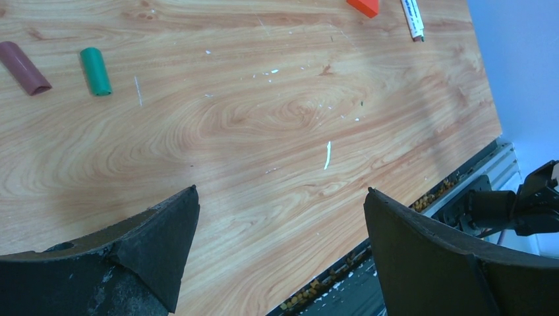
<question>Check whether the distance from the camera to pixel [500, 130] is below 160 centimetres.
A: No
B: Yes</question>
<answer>B</answer>
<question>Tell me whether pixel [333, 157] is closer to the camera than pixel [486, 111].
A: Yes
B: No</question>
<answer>A</answer>
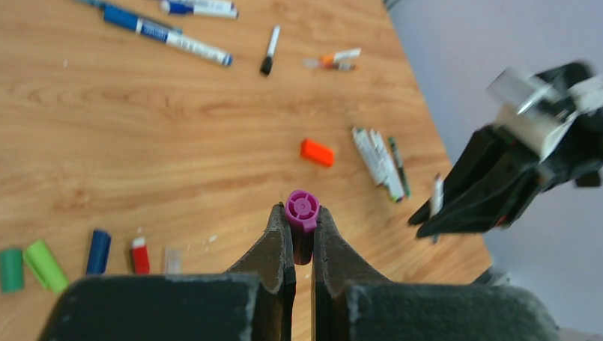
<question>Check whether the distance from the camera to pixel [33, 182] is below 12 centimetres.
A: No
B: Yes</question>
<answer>A</answer>
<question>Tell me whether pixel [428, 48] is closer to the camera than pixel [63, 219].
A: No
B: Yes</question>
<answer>A</answer>
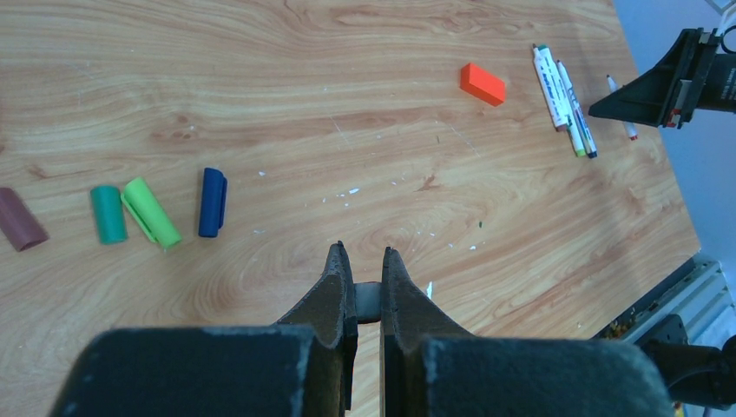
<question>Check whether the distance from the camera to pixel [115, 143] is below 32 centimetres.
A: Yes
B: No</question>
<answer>A</answer>
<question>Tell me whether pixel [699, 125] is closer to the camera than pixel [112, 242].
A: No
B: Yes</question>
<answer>A</answer>
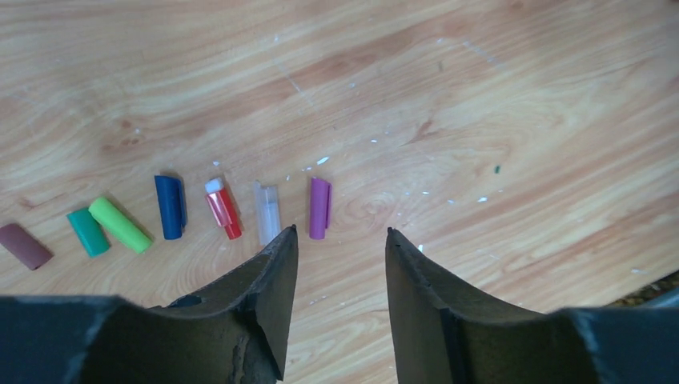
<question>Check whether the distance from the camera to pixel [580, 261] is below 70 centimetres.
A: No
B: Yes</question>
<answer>B</answer>
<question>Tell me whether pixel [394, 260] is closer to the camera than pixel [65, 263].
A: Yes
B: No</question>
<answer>A</answer>
